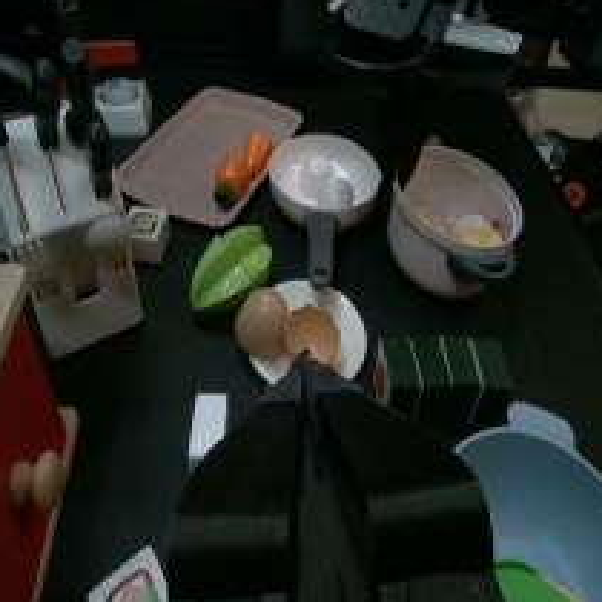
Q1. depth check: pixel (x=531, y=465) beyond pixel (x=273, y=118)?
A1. No

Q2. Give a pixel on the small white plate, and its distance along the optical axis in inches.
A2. (x=354, y=342), 14.4 inches

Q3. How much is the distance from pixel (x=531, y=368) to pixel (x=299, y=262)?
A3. 8.5 inches

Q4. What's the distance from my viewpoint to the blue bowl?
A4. 10.7 inches

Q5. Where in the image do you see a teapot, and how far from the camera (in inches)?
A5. I can't spot any teapot.

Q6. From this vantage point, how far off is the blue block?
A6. This image doesn't seem to have a blue block in it.

